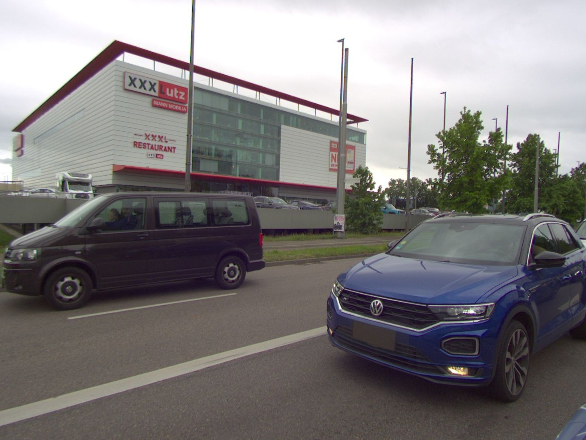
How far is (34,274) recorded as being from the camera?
19.4ft

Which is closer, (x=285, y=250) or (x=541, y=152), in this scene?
(x=285, y=250)

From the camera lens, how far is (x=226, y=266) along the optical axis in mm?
7996

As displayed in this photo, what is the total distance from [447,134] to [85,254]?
112 ft

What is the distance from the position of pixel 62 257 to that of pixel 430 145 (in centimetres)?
3314

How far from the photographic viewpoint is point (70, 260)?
6.16m

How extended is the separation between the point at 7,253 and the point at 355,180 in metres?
16.1

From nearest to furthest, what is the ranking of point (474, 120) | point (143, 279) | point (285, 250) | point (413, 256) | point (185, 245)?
point (413, 256), point (143, 279), point (185, 245), point (285, 250), point (474, 120)

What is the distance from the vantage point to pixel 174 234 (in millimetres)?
7215

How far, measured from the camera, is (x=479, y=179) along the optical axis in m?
32.8

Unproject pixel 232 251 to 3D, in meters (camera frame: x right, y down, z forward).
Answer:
(-1.30, 0.64, 8.30)

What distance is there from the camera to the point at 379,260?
4.20 metres

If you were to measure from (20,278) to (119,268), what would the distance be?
1425mm

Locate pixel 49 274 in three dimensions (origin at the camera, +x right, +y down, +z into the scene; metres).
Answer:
(-3.98, 0.85, 6.24)

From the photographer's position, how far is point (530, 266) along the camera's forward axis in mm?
3719

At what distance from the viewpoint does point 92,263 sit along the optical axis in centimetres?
632

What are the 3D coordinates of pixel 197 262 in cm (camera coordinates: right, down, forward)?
(-185, 79, 748)

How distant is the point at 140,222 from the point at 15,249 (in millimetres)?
1920

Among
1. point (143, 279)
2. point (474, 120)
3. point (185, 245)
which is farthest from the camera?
point (474, 120)

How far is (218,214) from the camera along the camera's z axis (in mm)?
8809

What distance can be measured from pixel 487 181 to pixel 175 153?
195ft

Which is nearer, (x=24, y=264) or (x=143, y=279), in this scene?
(x=24, y=264)

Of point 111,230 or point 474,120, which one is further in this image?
point 474,120
